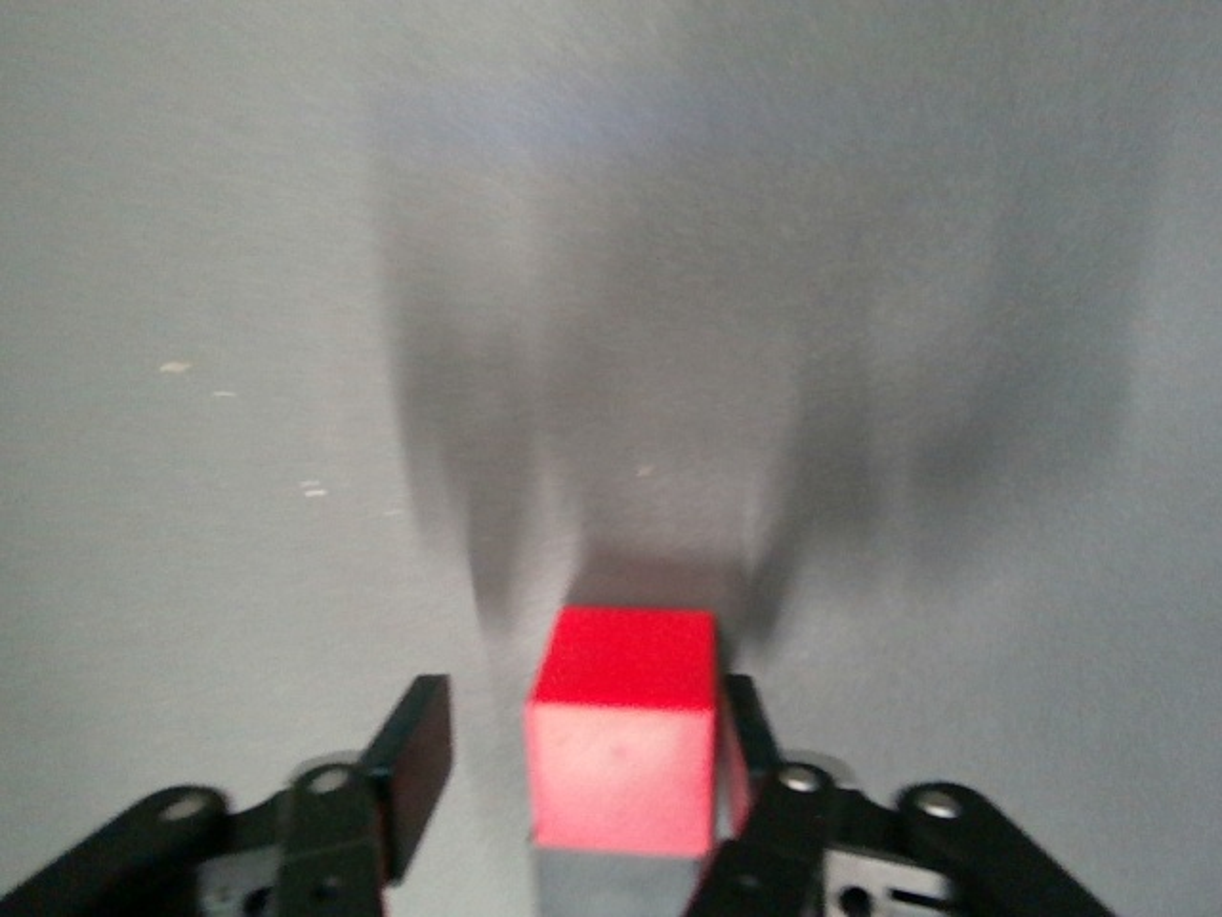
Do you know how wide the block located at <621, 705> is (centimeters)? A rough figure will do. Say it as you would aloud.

Four centimetres.

